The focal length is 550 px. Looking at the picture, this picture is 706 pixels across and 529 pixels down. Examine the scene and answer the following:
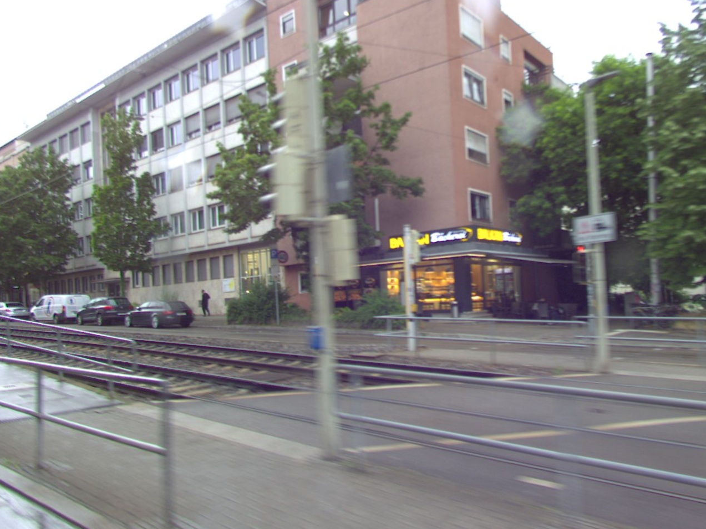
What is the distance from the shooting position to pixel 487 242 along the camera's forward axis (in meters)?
22.8

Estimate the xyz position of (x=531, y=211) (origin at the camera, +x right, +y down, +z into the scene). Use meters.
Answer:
(8.81, -2.55, 26.85)

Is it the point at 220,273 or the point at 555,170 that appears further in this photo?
the point at 220,273

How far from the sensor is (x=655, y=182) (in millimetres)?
22319

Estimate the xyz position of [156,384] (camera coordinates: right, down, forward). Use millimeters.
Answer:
(-3970, 2366, 11415)

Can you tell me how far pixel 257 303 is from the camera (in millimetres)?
26383

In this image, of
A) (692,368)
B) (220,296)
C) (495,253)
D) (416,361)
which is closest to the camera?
(692,368)

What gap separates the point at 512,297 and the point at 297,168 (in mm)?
24603

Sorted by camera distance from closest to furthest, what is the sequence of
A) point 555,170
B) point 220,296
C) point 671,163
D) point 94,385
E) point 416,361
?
point 94,385, point 416,361, point 671,163, point 555,170, point 220,296

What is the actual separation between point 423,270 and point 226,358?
52.8 feet

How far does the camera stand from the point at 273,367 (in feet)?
39.9

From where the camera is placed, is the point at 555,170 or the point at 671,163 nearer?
the point at 671,163

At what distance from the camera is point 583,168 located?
24.1m

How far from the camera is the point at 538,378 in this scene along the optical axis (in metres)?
9.18

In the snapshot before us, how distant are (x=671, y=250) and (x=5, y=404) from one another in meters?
18.4

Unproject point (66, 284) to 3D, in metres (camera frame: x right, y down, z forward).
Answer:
(-26.08, 1.83, 52.62)

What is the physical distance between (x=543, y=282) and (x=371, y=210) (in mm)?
11038

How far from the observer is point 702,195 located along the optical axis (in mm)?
16186

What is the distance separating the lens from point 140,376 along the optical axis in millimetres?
12355

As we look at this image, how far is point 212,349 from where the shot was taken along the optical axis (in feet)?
54.2

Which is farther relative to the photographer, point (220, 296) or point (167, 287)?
point (167, 287)

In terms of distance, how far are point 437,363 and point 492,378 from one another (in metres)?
2.31

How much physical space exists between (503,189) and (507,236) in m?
4.10
